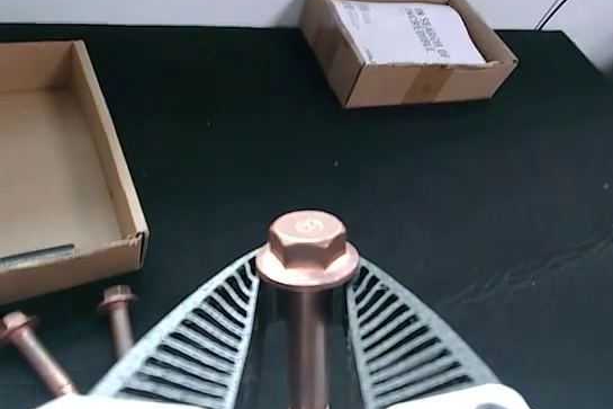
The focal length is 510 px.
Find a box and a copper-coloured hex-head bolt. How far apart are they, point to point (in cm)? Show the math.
Box: at (73, 228), depth ~ 30.6 cm
Copper-coloured hex-head bolt: at (118, 295), depth ~ 28.1 cm
Gap in the image plane ~ 5.1 cm
Depth gap = 30.6 - 28.1 = 2.5 cm
Distance = sqrt(gap in the image plane**2 + depth gap**2) = sqrt(5.1**2 + 2.5**2) = 5.7 cm
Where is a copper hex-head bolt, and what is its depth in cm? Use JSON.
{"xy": [308, 258], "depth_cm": 11.1}
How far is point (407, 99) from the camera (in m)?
0.520
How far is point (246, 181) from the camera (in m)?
0.375
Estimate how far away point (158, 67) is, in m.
0.421
